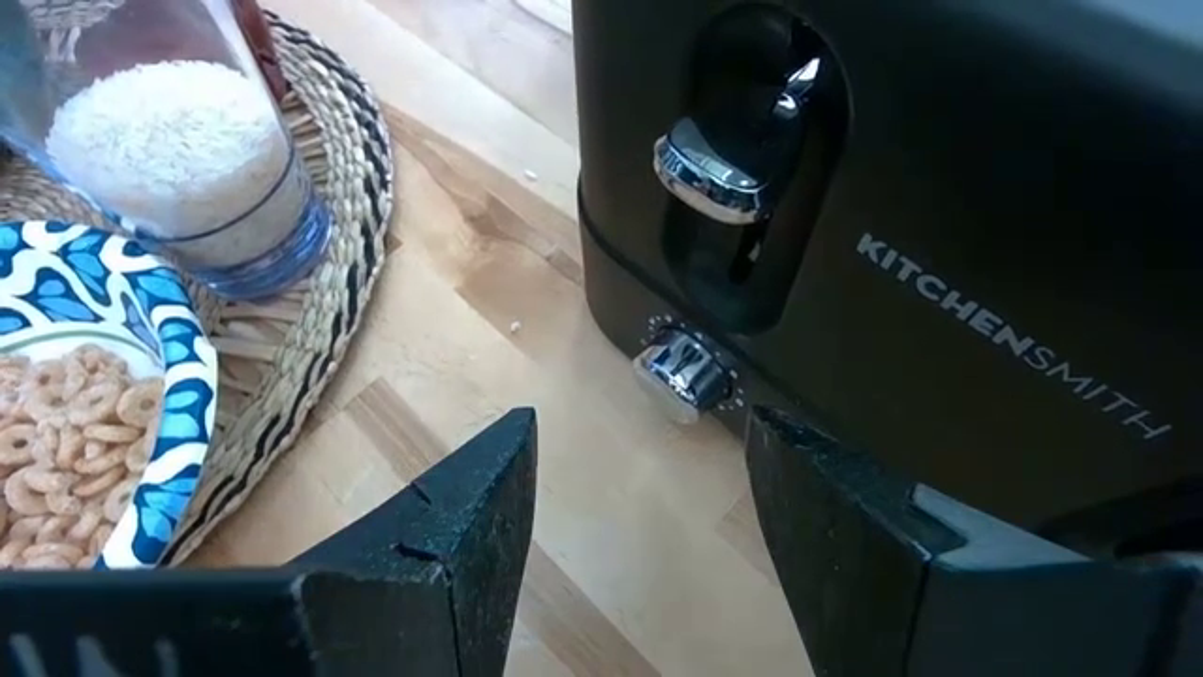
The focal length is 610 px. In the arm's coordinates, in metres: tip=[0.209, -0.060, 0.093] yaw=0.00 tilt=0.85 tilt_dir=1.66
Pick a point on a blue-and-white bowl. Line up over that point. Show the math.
Blue-and-white bowl: at (89, 292)
Spot straight below the gripper: (660, 540)
Error right in the picture ≈ -0.201 m
Error up in the picture ≈ 0.081 m
Picture right, in the arm's axes = (cos(yaw), sin(yaw)) = (cos(0.00), sin(0.00)) = (1.000, 0.000)
Picture up, in the arm's axes = (-sin(yaw), cos(yaw)) = (0.000, 1.000)
Move = error right × picture right + error up × picture up = -0.201 × (1.000, 0.000) + 0.081 × (0.000, 1.000) = (-0.201, 0.081) m
Goal = tip + move = (0.209, -0.060) + (-0.201, 0.081) = (0.008, 0.021) m
Length of the move = √((-0.201)² + 0.081²) = 0.217 m
Lined up before moving (within 0.02 m)? 0.217 ≥ 0.02, so no
